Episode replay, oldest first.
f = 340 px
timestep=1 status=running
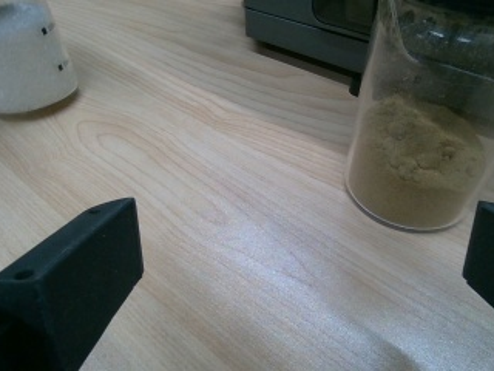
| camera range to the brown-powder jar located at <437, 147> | 0.15 m |
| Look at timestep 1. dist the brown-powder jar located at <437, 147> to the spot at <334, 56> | 0.19 m |
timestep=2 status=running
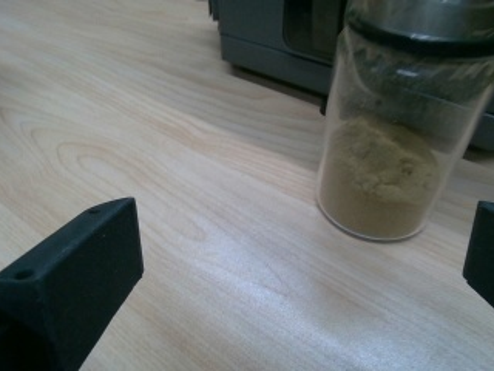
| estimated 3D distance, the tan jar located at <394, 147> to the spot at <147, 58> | 0.37 m |
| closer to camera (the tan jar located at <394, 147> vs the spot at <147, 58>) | the tan jar located at <394, 147> |
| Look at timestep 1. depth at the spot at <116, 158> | 0.25 m |
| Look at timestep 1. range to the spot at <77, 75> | 0.35 m |
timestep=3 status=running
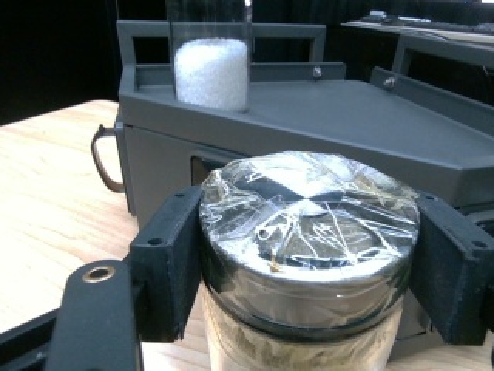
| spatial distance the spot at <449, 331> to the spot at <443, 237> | 0.02 m |
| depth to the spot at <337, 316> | 0.07 m |
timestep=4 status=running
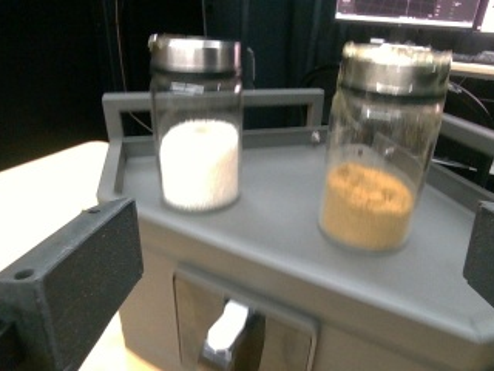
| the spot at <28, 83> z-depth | 1.22 m |
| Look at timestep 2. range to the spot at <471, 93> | 0.14 m |
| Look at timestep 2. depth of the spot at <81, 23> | 0.54 m |
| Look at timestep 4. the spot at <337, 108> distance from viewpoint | 0.17 m |
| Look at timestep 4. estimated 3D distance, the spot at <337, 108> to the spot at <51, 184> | 0.44 m |
